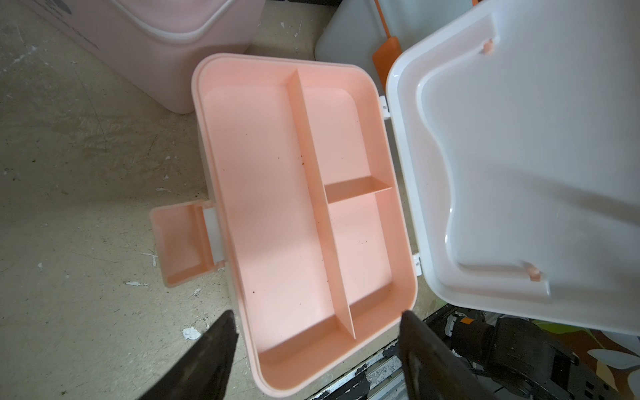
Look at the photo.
sideways and vertical correction to aim the gripper at the peach tray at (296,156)?
A: left by 0.7 inches; down by 1.2 inches
B: left by 0.7 inches; up by 1.2 inches
B
Estimate the gripper-frame move that brings the fingertips to the thin divider at (294,86).
A: left by 0.8 inches; up by 3.2 inches; forward by 5.6 inches
B: left by 0.8 inches; down by 3.2 inches; forward by 5.6 inches
A
Along the approach axis only, how far from the fingertips to the peach tray?
A: 8.8 inches
B: 2.9 inches
C: 5.0 inches
D: 1.6 inches
C
